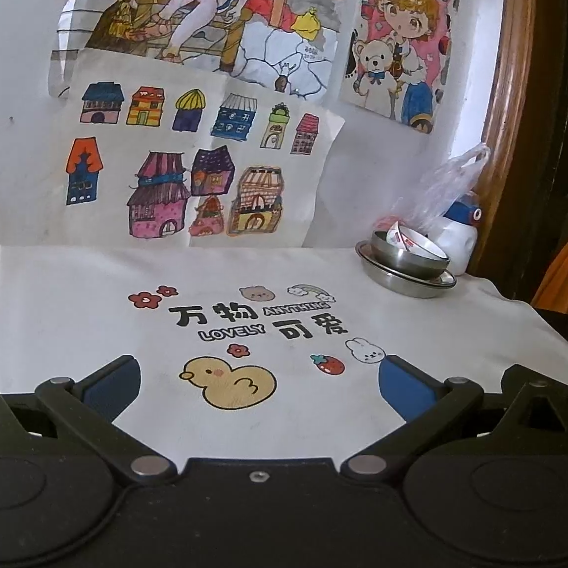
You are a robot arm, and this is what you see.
> What's the z-distance of the printed duck from the camera (cm)?
27.3 cm
> What would the printed duck measure tip to tip (cm)?
7.3 cm
